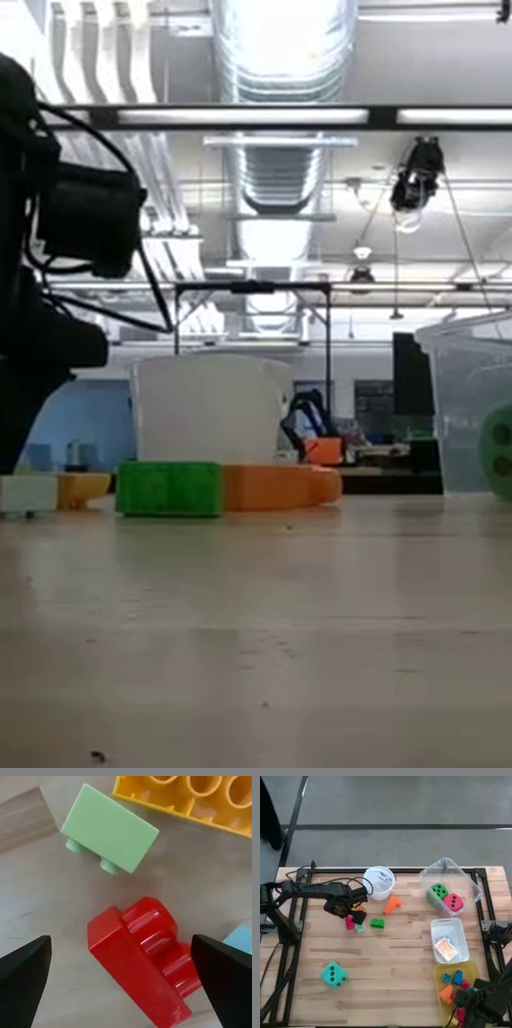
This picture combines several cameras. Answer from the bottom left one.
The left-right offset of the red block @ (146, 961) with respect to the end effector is 1 cm to the right.
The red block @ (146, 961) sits 10 cm from the camera.
